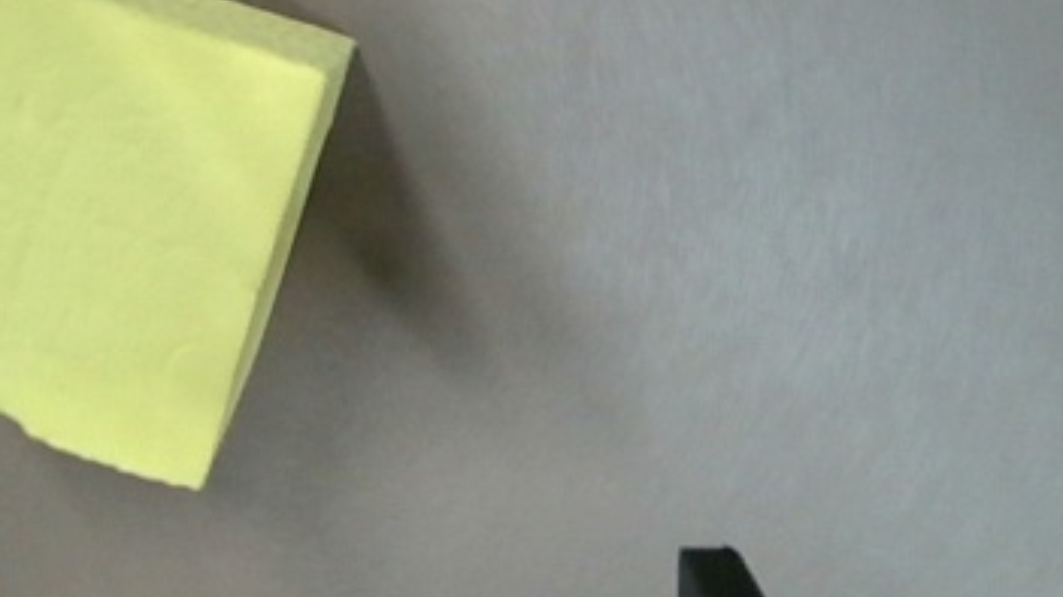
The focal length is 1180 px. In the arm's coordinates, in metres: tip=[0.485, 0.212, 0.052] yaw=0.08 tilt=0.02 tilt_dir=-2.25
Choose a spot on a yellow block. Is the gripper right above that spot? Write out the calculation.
Yellow block: pixel (74, 204)
Going straight down, the gripper lands at: (357, 415)
Error right in the picture ≈ -0.035 m
Error up in the picture ≈ 0.051 m
Picture right, in the arm's axes = (cos(yaw), sin(yaw)) = (cos(0.08), sin(0.08)) = (0.997, 0.080)
Picture up, in the arm's axes = (-sin(yaw), cos(yaw)) = (-0.080, 0.997)
Move = error right * picture right + error up * picture up = -0.035 * (0.997, 0.080) + 0.051 * (-0.080, 0.997) = (-0.039, 0.048) m
Goal = tip + move = (0.485, 0.212) + (-0.039, 0.048) = (0.446, 0.260) m
Distance to move = sqrt((-0.039)^2 + 0.048^2) = 0.062 m
Lined up (within 0.02 m)? 0.062 >= 0.02, so no
